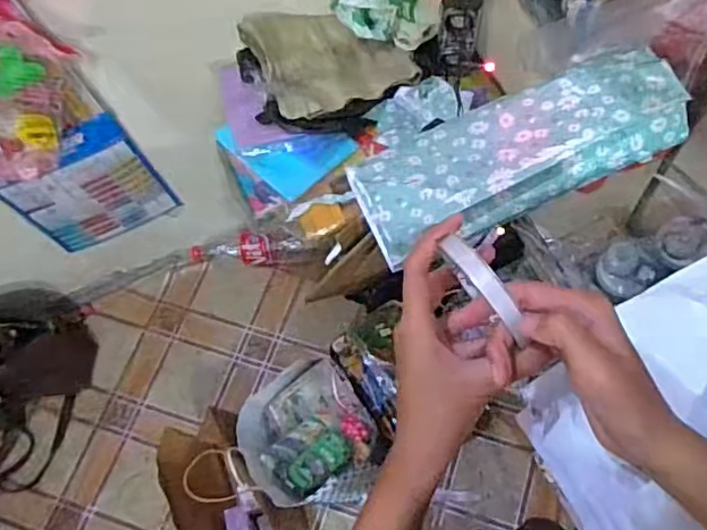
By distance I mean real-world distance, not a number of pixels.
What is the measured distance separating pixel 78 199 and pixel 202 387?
0.482 metres

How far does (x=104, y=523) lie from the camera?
1.400 m

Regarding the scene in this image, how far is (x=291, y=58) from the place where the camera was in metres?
1.055

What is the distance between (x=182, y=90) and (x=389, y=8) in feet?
1.283

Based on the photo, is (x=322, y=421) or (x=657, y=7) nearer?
(x=657, y=7)

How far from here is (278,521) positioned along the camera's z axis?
1.105m

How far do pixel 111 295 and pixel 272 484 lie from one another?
0.687 metres

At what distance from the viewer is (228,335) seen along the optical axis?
150.1cm

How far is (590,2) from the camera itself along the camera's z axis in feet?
1.967

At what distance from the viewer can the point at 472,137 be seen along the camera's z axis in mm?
523

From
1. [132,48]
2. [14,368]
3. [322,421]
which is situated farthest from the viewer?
[14,368]

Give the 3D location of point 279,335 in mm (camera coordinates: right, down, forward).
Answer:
(-170, 166, 1511)

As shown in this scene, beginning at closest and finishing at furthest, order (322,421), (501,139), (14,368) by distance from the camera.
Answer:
(501,139) → (322,421) → (14,368)

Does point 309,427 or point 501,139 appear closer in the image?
point 501,139

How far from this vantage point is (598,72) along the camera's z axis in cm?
52.3

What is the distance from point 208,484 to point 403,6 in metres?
0.851

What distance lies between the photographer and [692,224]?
2.224 feet

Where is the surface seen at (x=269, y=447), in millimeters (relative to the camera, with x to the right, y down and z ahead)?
(-155, 344, 1211)

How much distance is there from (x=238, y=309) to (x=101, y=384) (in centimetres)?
34.6

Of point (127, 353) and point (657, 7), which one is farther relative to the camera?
point (127, 353)

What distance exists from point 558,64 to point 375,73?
1.526 feet

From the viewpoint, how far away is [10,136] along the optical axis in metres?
0.976

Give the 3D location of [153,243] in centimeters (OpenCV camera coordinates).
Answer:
(-45.3, -4.9, 150.4)
